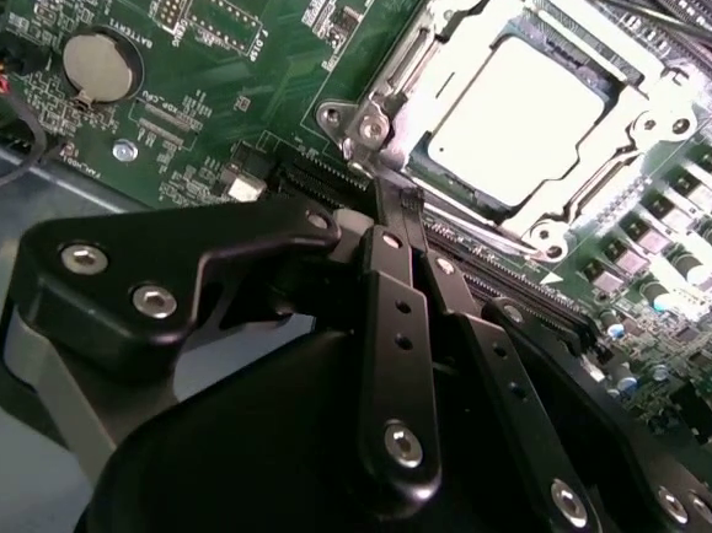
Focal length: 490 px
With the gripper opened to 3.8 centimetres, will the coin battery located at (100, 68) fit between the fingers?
yes
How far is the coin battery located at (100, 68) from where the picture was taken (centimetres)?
Looks like 14 centimetres.
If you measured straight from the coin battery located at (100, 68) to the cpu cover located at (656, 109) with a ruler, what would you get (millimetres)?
165 millimetres or so.
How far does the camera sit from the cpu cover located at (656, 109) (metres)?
About 0.14 metres.
